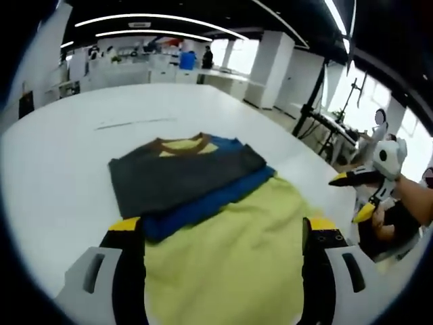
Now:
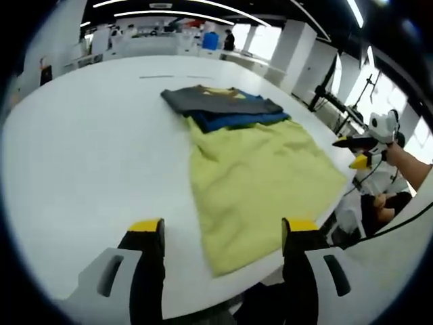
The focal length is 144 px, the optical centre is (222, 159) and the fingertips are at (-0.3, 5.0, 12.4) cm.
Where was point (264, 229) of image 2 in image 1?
out of view
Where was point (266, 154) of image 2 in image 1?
[241, 252]
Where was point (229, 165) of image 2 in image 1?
[192, 289]
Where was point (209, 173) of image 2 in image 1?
[169, 306]
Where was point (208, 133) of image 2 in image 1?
[161, 241]
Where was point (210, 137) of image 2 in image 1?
[164, 248]
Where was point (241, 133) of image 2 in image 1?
[208, 229]
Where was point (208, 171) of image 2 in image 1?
[167, 303]
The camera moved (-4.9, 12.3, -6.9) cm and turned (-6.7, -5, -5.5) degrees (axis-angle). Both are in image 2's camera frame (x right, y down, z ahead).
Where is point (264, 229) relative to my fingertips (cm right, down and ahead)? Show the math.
In image 1: out of view, so can't triangulate
Depth ~ 15.1 cm
Right of the camera ~ 5.0 cm
Down from the camera ~ 8.2 cm
From the fingertips = (right, down, depth) - fingertips = (5.0, 8.2, 15.1) - (-0.3, 5.0, 12.4) = (5.3, 3.2, 2.7) cm
Between the fingers? no
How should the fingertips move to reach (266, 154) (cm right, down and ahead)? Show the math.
In image 1: (241, 252)
Lens distortion: too large to triangulate
Depth ~ 24.5 cm
Right of the camera ~ 7.8 cm
Down from the camera ~ -1.0 cm
From the fingertips = (right, down, depth) - fingertips = (7.8, -1.0, 24.5) - (-0.3, 5.0, 12.4) = (8.1, -6.0, 12.1) cm
Between the fingers? no
